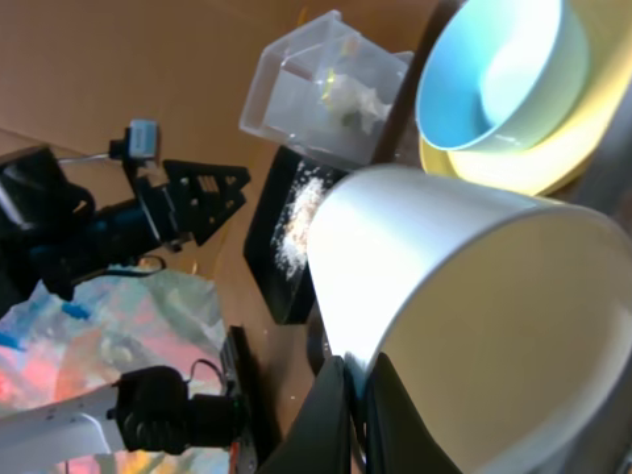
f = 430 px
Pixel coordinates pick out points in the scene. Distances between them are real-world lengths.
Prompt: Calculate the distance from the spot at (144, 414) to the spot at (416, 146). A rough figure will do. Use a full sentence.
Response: The distance separating the spot at (144, 414) and the spot at (416, 146) is roughly 412mm.

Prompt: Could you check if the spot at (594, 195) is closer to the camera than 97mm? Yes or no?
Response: No.

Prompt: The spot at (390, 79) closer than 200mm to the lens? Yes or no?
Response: No.

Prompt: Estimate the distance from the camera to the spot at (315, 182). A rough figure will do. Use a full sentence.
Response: The spot at (315, 182) lies at roughly 597mm from the camera.

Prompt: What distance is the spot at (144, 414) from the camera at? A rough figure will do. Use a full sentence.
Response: The camera sees the spot at (144, 414) at a depth of 491mm.

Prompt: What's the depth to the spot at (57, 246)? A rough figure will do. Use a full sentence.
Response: The depth of the spot at (57, 246) is 411mm.

